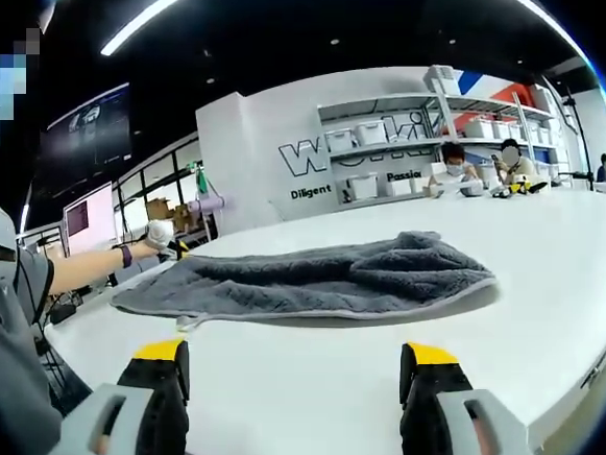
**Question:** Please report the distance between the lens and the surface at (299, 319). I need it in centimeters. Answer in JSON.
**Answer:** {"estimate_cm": 20.5}

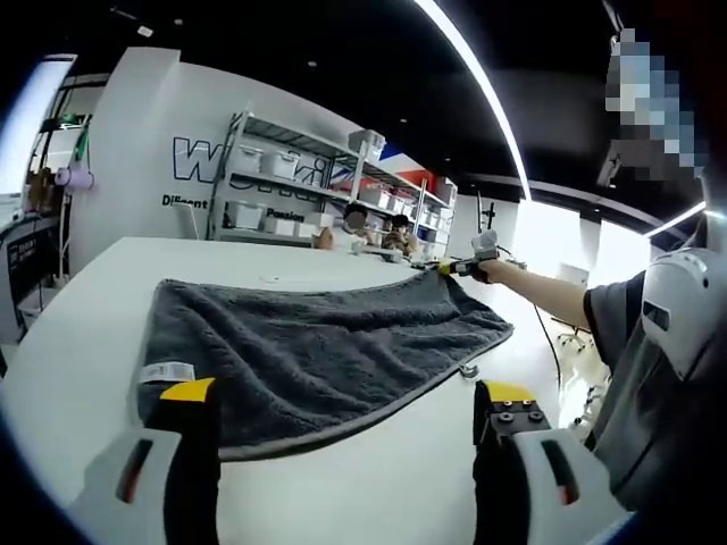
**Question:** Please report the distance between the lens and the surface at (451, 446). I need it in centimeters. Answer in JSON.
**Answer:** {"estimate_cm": 14.6}

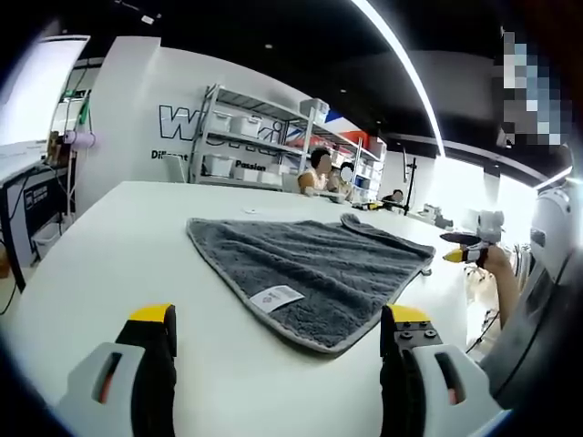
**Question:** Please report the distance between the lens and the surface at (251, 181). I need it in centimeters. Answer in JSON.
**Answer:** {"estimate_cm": 239.8}

